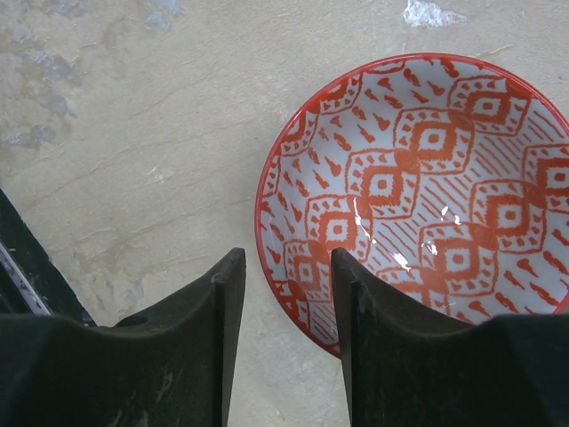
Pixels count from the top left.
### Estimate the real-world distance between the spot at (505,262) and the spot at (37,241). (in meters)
Straight line: 0.251 m.

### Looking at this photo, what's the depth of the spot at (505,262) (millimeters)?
142 mm from the camera.

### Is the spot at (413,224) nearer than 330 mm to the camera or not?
yes

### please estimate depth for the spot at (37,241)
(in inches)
The spot at (37,241) sits about 8.2 in away.

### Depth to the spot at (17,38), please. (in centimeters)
Somewhere near 20.0 cm.

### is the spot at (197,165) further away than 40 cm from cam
no

